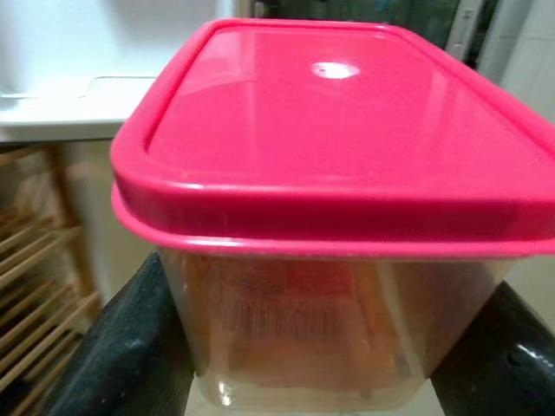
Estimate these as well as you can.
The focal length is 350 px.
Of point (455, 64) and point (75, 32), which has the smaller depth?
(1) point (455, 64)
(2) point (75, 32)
(1) point (455, 64)
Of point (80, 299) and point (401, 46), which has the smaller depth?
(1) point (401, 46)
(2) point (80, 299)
(1) point (401, 46)
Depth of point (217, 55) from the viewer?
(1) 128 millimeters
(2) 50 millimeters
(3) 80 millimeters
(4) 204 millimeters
(3) 80 millimeters
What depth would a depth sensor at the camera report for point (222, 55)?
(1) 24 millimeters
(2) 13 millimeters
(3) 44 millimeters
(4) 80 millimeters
(4) 80 millimeters
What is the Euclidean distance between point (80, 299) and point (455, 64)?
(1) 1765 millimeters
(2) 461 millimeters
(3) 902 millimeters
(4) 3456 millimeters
(3) 902 millimeters
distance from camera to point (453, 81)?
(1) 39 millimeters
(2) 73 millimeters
(2) 73 millimeters
